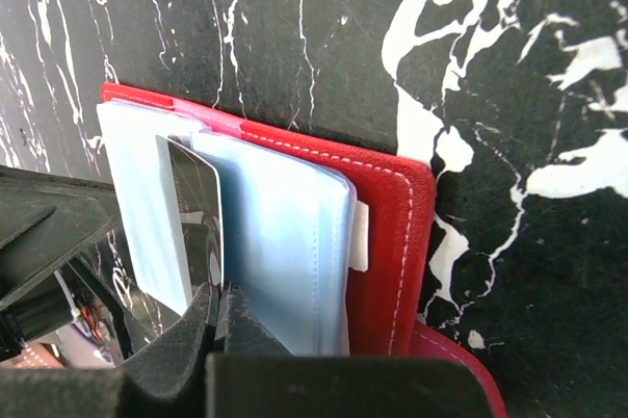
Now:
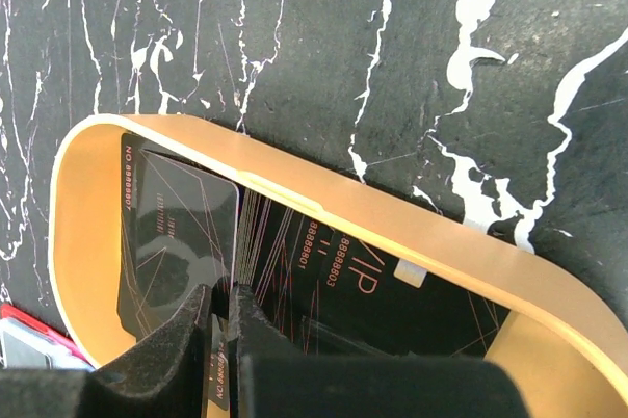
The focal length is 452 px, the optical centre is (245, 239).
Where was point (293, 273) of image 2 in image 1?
moved
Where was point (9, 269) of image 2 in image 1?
[111, 21]
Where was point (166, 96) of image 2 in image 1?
out of view
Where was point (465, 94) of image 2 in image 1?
out of view
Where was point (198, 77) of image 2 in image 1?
out of view
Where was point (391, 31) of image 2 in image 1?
out of view
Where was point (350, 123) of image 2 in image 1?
out of view
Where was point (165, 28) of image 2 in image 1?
out of view
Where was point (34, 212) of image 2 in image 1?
out of view
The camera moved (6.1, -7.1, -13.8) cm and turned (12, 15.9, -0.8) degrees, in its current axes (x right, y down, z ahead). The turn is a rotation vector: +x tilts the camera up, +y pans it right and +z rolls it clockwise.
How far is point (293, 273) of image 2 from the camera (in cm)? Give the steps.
Match in image 1: it moved, so can't triangulate
Estimated depth ≈ 14.9 cm
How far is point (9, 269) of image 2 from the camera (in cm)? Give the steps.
Match in image 1: (111, 21)
Lens distortion: small
Corrected for the turn = (111, 21) rotated by (-12, -15.9, 0.8) degrees = (-21, 107)
Shift in y = 107 - 269 = -162 px
Pixels from centre = 107 - 239 = -132 px
Depth = (focal length · move down - pixels from centre · move ahead) / shift = (452 · (-7.1) - (-132) · (-13.8)) / (-162) = (-3209.2 - 1821.6) / (-162) = -5030.8 / (-162) = 31.1 cm
